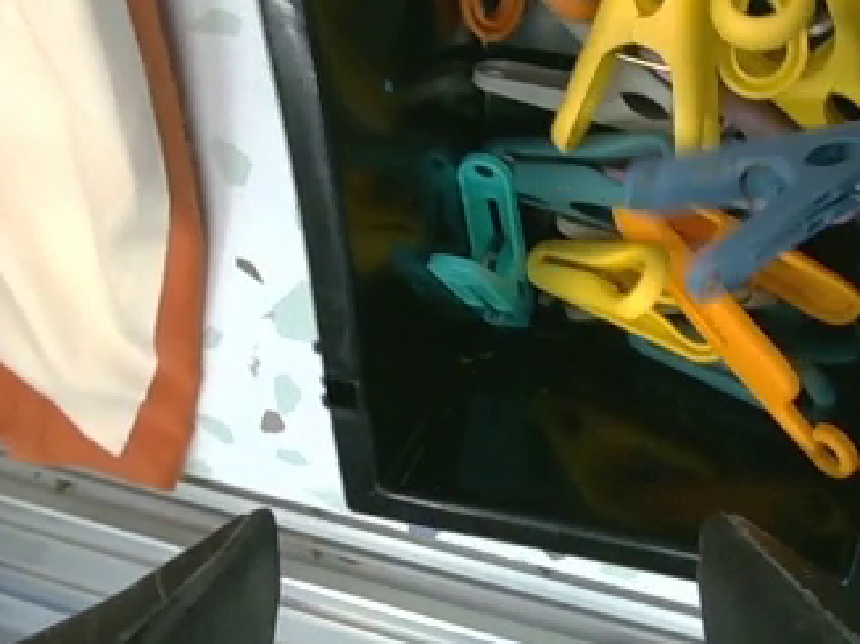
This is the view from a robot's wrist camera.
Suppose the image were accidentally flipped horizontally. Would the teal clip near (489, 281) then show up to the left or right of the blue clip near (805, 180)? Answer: right
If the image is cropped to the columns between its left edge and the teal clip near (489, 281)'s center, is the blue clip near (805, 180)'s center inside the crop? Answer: no
